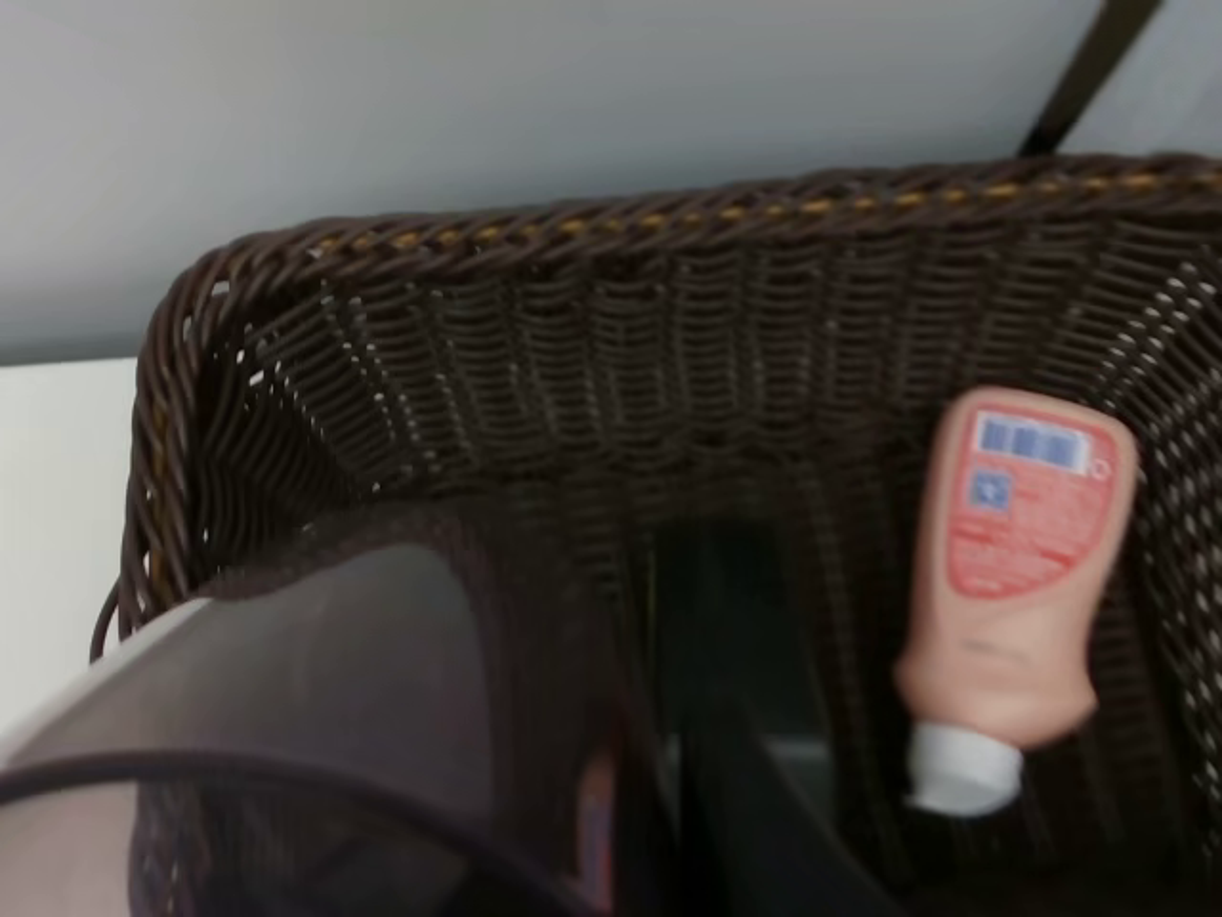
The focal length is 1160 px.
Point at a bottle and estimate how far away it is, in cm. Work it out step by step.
Pixel: (1033, 472)
Opposite edges: (971, 815), (1046, 397)
Size in the image = sqrt((1046 - 971)**2 + (815 - 397)**2) = 425 px
Physical size ~ 11.2 cm
Depth = focal length * physical size / size in the image = 1160 * 11.2 / 425 = 30.6 cm
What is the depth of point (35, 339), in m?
0.394
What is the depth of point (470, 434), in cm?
34.4
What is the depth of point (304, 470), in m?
0.315
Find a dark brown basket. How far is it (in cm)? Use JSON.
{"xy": [621, 367], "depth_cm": 32.6}
